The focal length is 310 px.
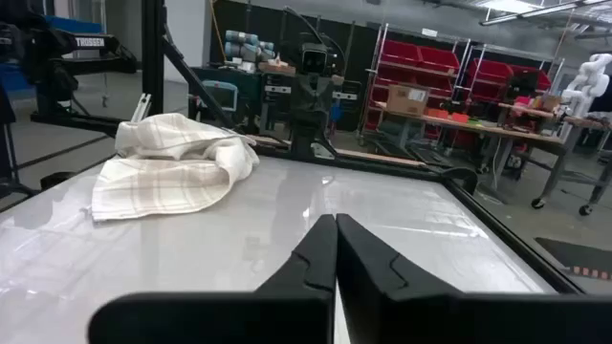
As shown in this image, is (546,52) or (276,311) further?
(546,52)

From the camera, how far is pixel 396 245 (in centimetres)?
45.5

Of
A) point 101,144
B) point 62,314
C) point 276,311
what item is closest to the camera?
point 276,311

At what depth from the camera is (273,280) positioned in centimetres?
6.3

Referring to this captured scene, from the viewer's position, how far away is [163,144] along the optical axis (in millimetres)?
528

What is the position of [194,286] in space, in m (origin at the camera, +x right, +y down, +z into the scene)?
(-0.115, 0.115, 0.314)

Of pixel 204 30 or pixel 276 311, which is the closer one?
pixel 276 311

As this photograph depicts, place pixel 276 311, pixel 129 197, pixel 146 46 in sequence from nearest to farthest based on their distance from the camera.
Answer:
pixel 276 311 < pixel 129 197 < pixel 146 46

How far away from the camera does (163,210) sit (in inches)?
16.96

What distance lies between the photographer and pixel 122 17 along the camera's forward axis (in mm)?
4039

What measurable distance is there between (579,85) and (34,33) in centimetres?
384.3

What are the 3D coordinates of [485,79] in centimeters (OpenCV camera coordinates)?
(234.6, -124.1, 405.2)

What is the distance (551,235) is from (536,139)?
919 mm

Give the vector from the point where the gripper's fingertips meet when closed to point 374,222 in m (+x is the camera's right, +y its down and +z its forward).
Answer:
(0.100, 0.061, 0.403)

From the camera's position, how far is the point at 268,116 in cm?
296.6

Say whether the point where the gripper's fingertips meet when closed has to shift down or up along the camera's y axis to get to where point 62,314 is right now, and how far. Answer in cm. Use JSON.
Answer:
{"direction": "down", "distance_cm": 10.0}

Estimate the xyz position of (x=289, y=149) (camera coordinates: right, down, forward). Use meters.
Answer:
(-0.046, -0.061, 0.780)

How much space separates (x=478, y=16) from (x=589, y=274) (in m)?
3.700

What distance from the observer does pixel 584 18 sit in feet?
13.444

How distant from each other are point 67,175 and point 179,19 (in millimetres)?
4595

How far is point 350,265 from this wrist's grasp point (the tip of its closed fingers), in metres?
0.030

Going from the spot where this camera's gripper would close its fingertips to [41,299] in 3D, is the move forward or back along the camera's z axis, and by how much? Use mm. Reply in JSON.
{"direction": "forward", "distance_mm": 159}

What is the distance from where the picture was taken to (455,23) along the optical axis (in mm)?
4338

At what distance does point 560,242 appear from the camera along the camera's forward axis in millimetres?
2449

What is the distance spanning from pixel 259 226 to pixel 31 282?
0.245m

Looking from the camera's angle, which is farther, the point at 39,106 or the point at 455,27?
the point at 455,27

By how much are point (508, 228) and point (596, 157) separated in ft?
14.306
